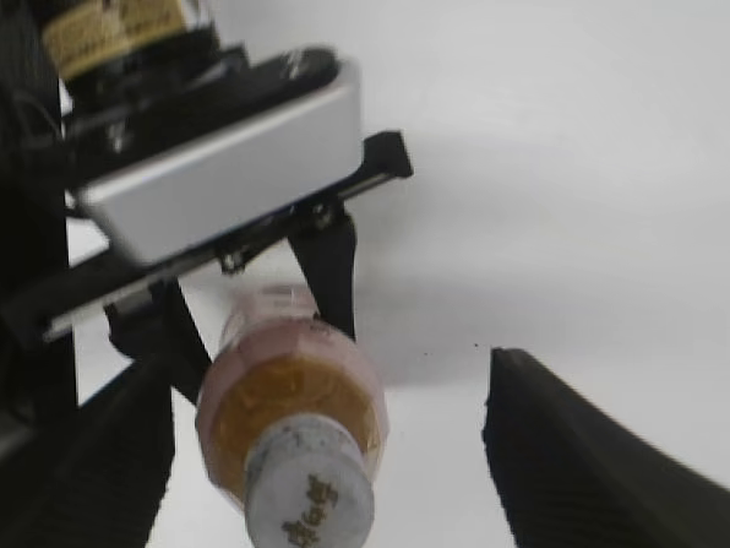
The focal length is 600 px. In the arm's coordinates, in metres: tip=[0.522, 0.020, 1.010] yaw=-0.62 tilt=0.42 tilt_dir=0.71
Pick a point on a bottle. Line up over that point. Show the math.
Bottle: at (289, 391)
Going straight down, the gripper lands at: (311, 352)
Offset right in the picture ~ -0.007 m
Offset up in the picture ~ -0.010 m
Picture right, in the arm's axes = (cos(yaw), sin(yaw)) = (cos(-0.62), sin(-0.62)) = (0.814, -0.581)
Picture up, in the arm's axes = (-sin(yaw), cos(yaw)) = (0.581, 0.814)
Move = offset right * picture right + offset up * picture up = -0.007 * (0.814, -0.581) + (-0.010) * (0.581, 0.814) = (-0.012, -0.004) m
Target = tip + move = (0.522, 0.020) + (-0.012, -0.004) = (0.510, 0.016) m
Distance to move = sqrt((-0.012)**2 + (-0.004)**2) = 0.013 m
Lined up already (within 0.02 m)? 0.013 < 0.02, so yes
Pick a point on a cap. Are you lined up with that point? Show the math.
Cap: at (309, 510)
Going straight down, the gripper lands at: (311, 352)
Offset right in the picture ~ -0.005 m
Offset up in the picture ~ -0.027 m
Picture right, in the arm's axes = (cos(yaw), sin(yaw)) = (cos(-0.62), sin(-0.62)) = (0.814, -0.581)
Picture up, in the arm's axes = (-sin(yaw), cos(yaw)) = (0.581, 0.814)
Move = offset right * picture right + offset up * picture up = -0.005 * (0.814, -0.581) + (-0.027) * (0.581, 0.814) = (-0.020, -0.019) m
Target = tip + move = (0.522, 0.020) + (-0.020, -0.019) = (0.502, 0.001) m
Distance to move = sqrt((-0.020)**2 + (-0.019)**2) = 0.028 m
Lined up (within 0.02 m)? 0.028 >= 0.02, so no
